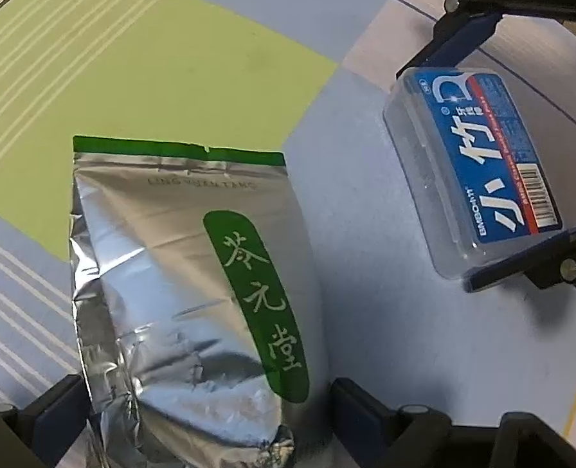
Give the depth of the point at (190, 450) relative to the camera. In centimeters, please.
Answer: 10.5 cm.
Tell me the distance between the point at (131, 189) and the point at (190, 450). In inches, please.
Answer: 2.8 in.
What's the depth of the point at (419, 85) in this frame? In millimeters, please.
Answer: 176 mm.
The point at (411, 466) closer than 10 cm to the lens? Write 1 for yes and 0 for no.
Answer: 1
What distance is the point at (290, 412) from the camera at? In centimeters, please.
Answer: 10.9 cm.
